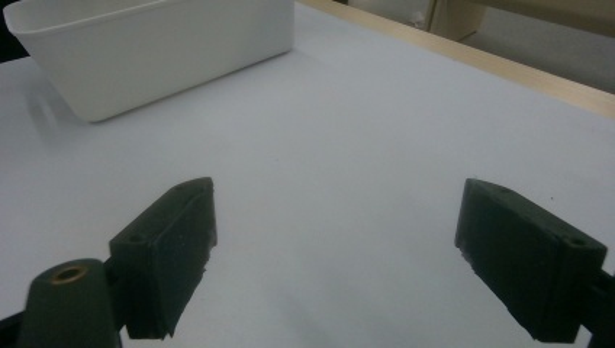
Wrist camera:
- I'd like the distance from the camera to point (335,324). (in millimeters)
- Roughly 178 millimeters.
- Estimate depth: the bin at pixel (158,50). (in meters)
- The depth is 0.305 meters.
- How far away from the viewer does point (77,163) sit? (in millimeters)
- Close to 275 millimeters.
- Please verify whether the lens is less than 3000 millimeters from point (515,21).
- Yes
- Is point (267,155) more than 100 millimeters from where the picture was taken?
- Yes
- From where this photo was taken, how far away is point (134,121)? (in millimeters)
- I'd say 315 millimeters.
